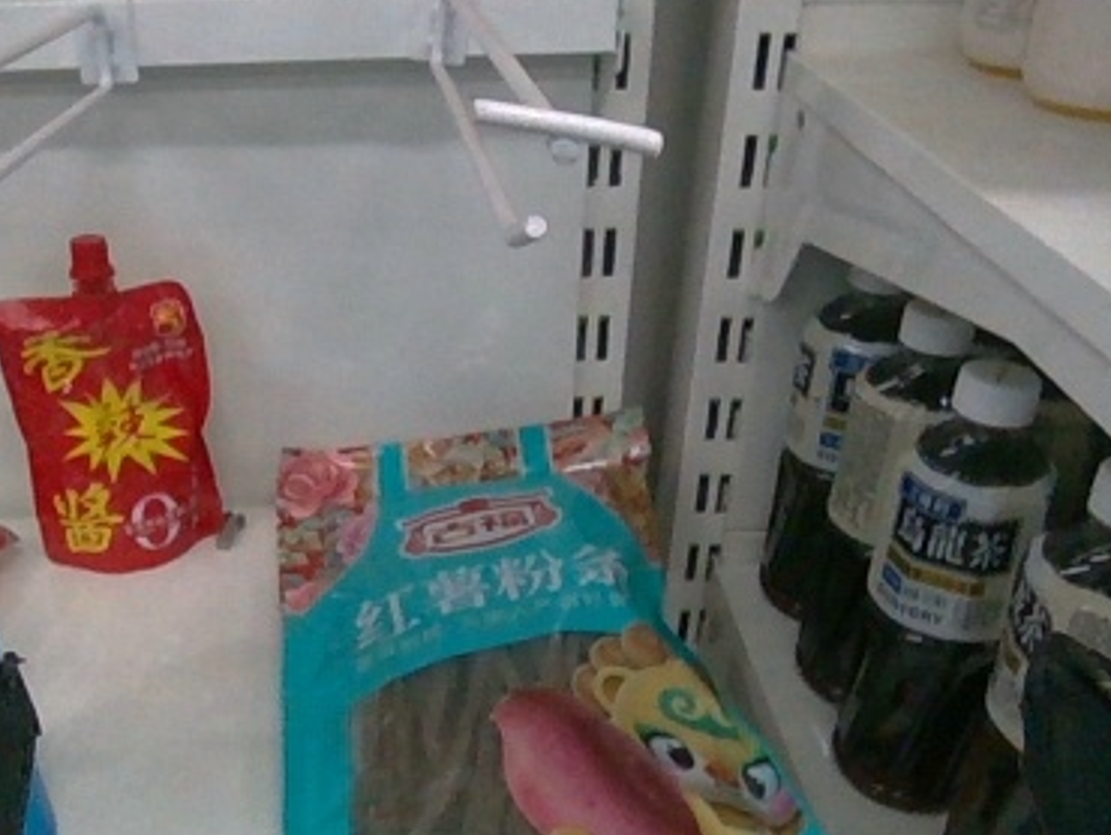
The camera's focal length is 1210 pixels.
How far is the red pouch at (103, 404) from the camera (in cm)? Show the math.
Real size ≈ 9.5 cm
Endpoints: (19, 425), (209, 378)
Apparent size = √((209 − 19)² + (425 − 378)²) = 196 px
Depth = focal length × real size ÷ apparent size = 1210 × 9.5 ÷ 196 = 58.6 cm
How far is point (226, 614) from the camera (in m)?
0.603
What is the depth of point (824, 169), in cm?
54.1
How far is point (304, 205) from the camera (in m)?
0.606
